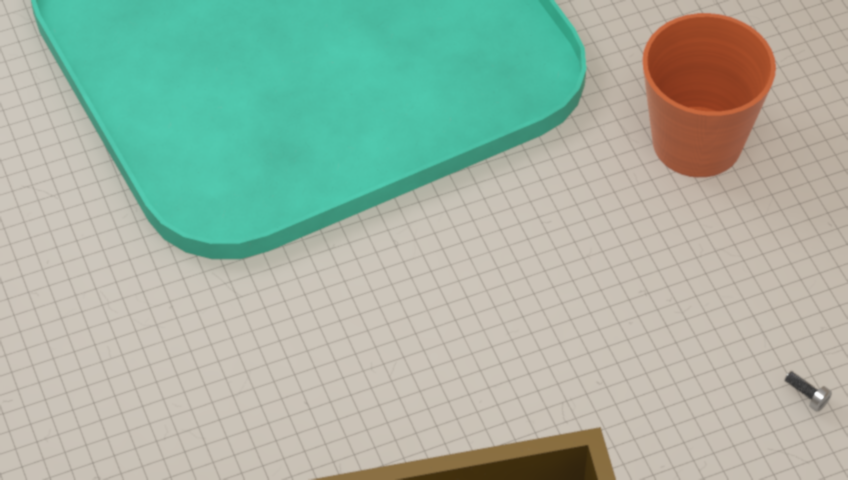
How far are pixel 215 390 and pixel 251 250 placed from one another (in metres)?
0.099

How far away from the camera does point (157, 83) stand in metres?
1.563

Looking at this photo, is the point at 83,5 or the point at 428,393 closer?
the point at 428,393

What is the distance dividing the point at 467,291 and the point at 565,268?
6.2 cm

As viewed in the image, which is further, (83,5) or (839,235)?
(83,5)

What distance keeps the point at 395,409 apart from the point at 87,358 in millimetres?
187

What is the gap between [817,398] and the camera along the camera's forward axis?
4.634 ft

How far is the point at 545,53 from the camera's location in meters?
1.578

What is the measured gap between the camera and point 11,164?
5.015ft

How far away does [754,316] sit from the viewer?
146.2 cm

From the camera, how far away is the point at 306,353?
1.446m

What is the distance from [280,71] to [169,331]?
0.208m

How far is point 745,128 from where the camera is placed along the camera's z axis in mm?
1484

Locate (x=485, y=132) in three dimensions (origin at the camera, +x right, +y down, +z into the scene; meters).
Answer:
(0.039, -0.068, 1.540)

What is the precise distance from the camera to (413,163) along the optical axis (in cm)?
152.6

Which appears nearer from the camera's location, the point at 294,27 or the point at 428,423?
the point at 428,423

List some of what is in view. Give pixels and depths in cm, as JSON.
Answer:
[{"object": "bolt", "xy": [809, 391], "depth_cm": 141.9}]

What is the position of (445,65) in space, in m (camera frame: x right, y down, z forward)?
(0.014, -0.113, 1.572)
